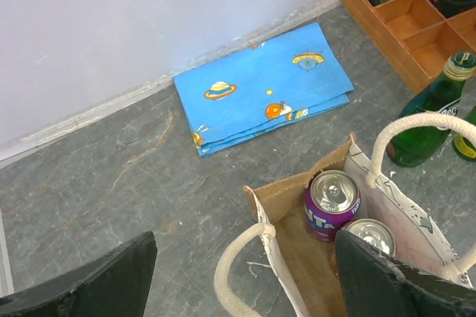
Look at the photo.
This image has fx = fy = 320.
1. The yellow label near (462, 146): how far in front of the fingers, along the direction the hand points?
Approx. 263 millimetres.
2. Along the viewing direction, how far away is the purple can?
Approx. 361 millimetres.
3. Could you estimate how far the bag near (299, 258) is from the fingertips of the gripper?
Approx. 317 millimetres.
